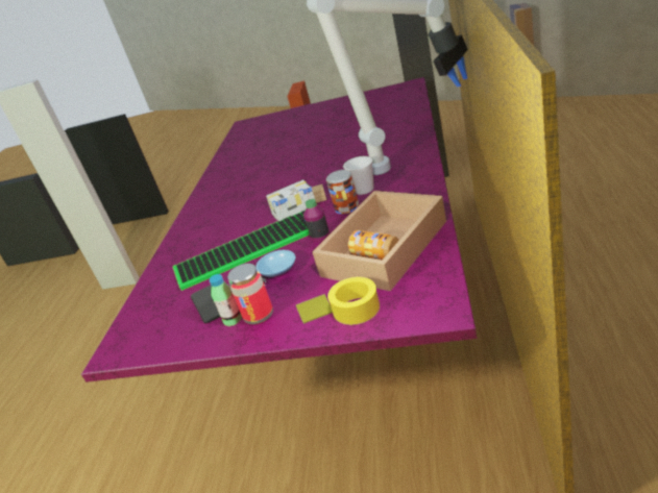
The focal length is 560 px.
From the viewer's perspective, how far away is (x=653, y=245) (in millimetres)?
2237

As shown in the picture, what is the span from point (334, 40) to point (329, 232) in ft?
1.776

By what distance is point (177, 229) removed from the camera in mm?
1842

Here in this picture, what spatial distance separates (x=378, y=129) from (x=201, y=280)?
70.6 cm

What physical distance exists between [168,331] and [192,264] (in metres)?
0.273

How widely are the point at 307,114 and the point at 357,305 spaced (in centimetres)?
150.3

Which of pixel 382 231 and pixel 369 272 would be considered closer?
pixel 369 272

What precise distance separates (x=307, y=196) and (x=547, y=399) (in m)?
0.846

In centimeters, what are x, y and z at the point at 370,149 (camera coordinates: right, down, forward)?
(13.0, -30.4, 178.2)

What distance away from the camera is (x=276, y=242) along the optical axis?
5.182ft

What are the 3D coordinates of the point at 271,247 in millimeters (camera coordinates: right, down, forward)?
(-160, 3, 1566)

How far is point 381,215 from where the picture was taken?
1.580m

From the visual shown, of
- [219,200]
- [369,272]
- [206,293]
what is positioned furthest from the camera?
[219,200]

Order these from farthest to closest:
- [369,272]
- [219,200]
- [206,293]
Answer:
[219,200] > [206,293] > [369,272]

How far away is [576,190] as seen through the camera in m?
2.691

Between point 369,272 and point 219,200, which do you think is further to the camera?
point 219,200

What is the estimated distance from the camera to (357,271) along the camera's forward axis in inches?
51.92

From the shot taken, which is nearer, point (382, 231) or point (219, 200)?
point (382, 231)

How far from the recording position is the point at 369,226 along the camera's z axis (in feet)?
5.060

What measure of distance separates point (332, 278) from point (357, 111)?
0.590m

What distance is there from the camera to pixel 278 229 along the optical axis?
1.632m

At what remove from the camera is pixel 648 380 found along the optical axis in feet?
5.685

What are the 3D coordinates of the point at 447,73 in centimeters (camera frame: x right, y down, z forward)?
(36.9, -54.0, 179.0)
